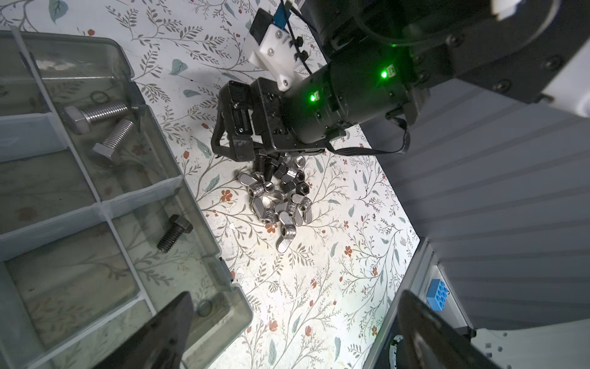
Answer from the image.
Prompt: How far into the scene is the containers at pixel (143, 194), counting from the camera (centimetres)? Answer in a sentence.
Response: The distance from the camera to the containers at pixel (143, 194) is 18.3 cm.

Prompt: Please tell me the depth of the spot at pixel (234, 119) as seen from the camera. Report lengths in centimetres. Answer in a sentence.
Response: From where the picture was taken, the spot at pixel (234, 119) is about 18.7 cm away.

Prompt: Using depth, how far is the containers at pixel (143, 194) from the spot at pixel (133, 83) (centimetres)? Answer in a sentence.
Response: The vector from the containers at pixel (143, 194) to the spot at pixel (133, 83) has a length of 10.8 cm.

